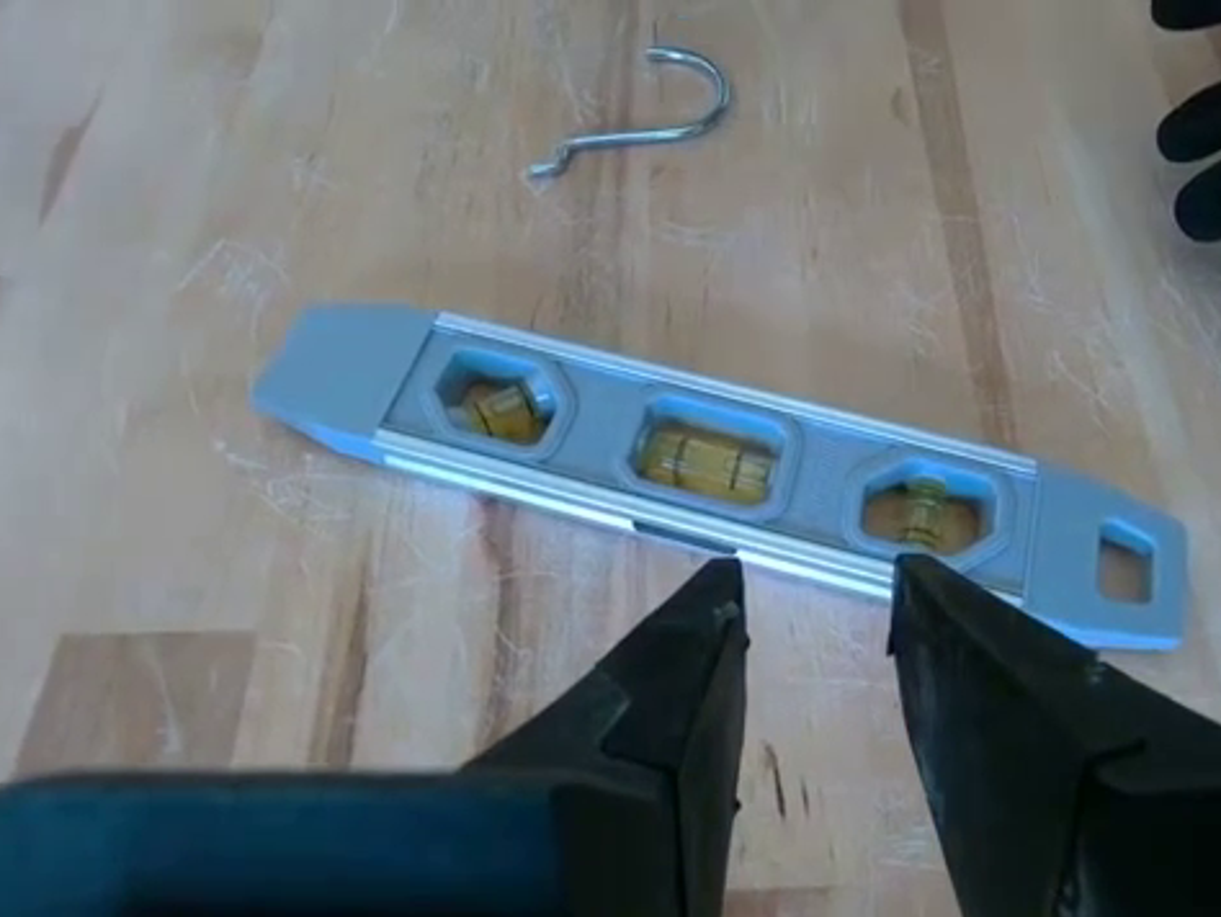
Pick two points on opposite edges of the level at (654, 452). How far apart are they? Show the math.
Actual span ≈ 22.6 cm
Edge pixels: (275, 359), (1182, 583)
Apparent span = √((1182 − 275)² + (583 − 359)²) = 934 px
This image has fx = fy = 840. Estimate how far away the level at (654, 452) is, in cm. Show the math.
Depth = focal length × actual span / apparent span = 840 × 22.6 / 934 = 20.3 cm
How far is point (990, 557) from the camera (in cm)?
18.8
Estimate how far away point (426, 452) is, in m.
0.196
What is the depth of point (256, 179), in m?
0.252
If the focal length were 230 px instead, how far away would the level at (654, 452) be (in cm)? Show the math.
Depth = focal length × actual span / apparent span = 230 × 22.6 / 934 = 5.6 cm
